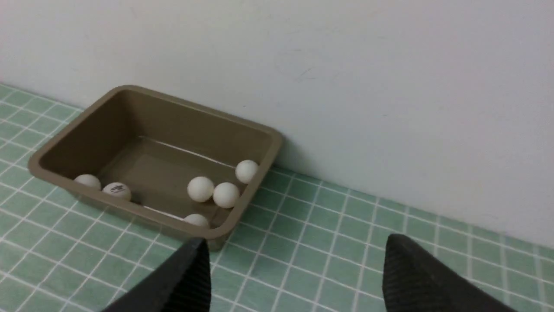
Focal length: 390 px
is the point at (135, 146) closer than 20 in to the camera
no
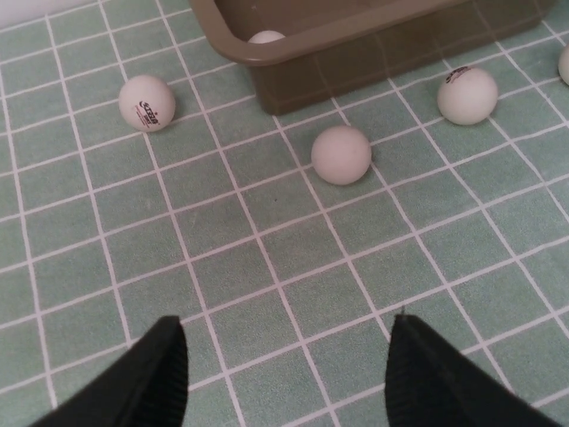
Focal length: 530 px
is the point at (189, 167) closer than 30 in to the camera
yes
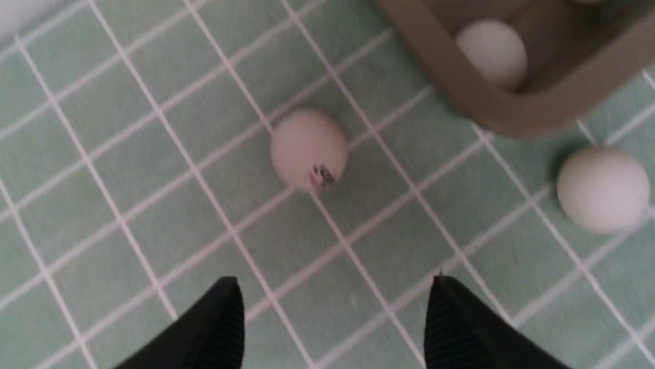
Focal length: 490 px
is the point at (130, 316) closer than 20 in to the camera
yes
